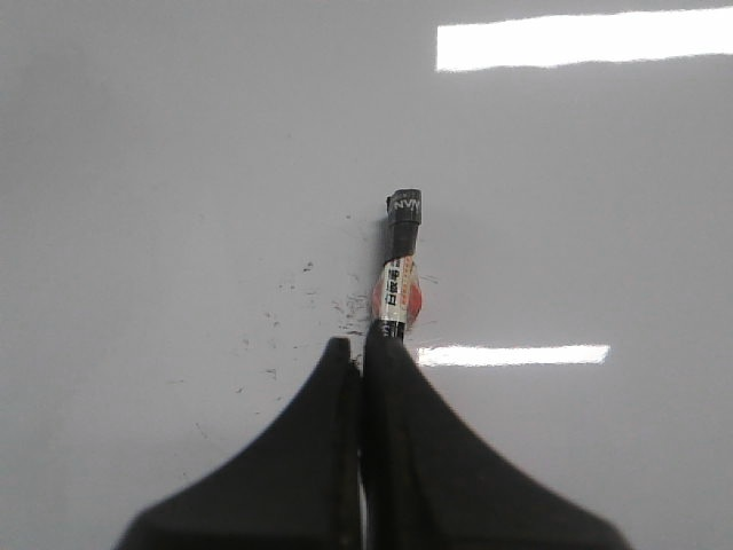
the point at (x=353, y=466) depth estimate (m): 0.082
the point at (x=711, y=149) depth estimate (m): 0.364
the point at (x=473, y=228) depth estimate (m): 0.355
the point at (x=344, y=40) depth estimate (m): 0.386
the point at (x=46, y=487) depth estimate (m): 0.323
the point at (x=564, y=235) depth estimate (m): 0.353
